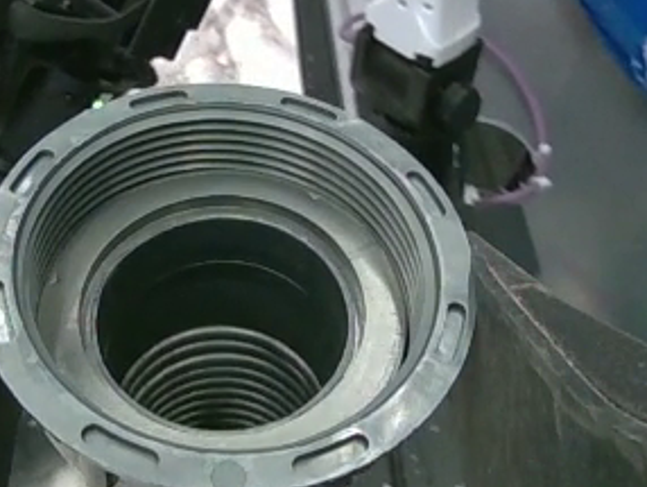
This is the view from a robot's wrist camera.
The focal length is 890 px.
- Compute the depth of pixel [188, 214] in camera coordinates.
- 0.148 meters or so.
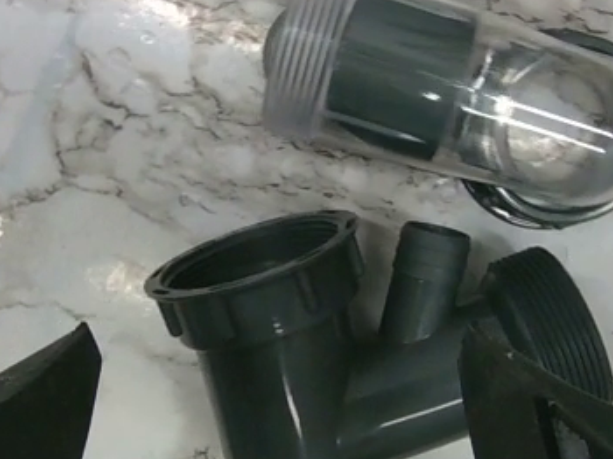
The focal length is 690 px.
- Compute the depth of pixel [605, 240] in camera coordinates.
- 0.249 meters or so.
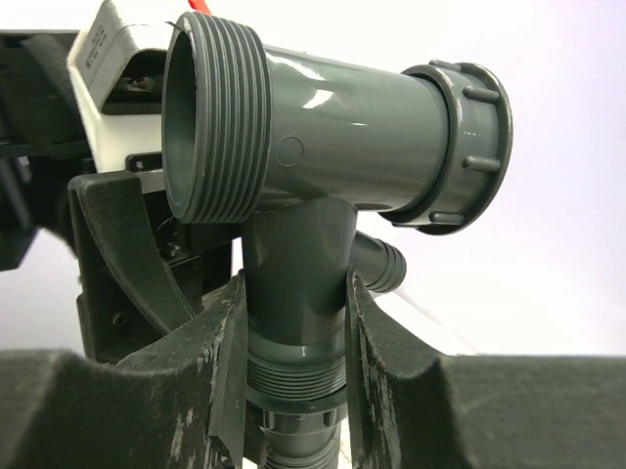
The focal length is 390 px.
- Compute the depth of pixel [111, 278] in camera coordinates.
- 0.150 meters or so.
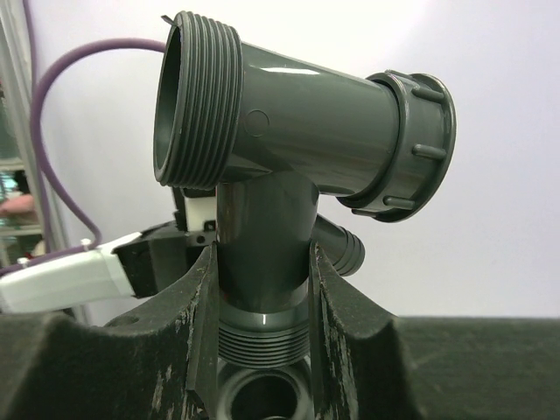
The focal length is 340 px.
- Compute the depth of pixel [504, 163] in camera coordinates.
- 0.640 meters or so.
